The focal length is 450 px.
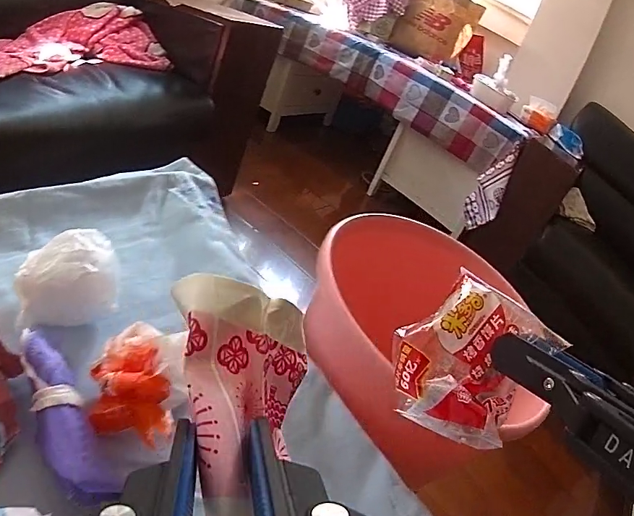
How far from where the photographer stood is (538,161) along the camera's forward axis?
1.231 m

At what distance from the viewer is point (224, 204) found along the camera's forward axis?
131.0 cm

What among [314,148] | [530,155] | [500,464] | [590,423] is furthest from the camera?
[314,148]

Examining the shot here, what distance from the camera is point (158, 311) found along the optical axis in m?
0.279

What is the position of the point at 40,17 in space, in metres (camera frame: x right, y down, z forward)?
(-0.687, -0.692, 0.910)

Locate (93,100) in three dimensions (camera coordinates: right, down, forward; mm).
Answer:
(-438, -342, 798)

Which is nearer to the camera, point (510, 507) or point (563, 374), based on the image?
point (563, 374)

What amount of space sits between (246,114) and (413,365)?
3.414 ft

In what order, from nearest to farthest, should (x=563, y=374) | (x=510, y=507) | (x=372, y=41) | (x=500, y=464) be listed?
(x=563, y=374) < (x=510, y=507) < (x=500, y=464) < (x=372, y=41)

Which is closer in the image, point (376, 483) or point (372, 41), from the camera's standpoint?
point (376, 483)

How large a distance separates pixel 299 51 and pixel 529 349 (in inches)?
66.86

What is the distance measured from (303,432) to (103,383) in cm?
11.7

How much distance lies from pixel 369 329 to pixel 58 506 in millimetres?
346

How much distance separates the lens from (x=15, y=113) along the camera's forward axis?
0.664 metres

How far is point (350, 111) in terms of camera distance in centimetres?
218.5

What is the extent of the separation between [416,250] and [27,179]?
73.1 cm

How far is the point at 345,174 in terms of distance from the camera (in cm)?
181.1

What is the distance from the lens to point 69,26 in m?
0.939

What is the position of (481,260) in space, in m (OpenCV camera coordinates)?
(0.167, -0.001, 0.429)

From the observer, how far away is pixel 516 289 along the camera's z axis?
137.4 centimetres

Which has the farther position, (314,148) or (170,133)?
(314,148)

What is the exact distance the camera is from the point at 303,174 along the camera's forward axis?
1.674m

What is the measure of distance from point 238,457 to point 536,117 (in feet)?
6.024
